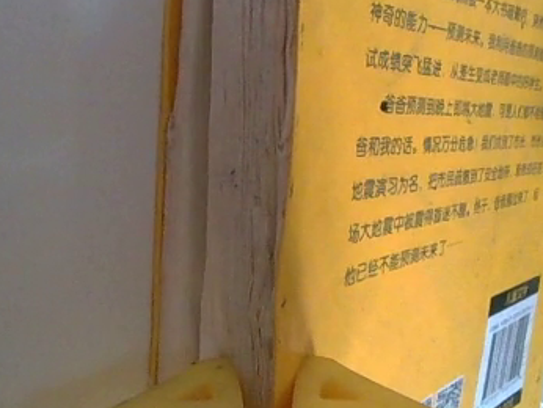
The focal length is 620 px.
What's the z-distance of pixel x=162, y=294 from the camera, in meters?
About 0.094 meters
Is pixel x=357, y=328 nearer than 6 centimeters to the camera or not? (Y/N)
N
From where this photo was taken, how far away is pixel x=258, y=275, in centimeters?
About 8.7 centimeters
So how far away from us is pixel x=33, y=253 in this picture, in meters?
About 0.077 meters
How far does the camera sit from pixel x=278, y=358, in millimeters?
About 90 millimeters
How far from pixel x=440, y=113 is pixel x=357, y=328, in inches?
About 1.7 inches
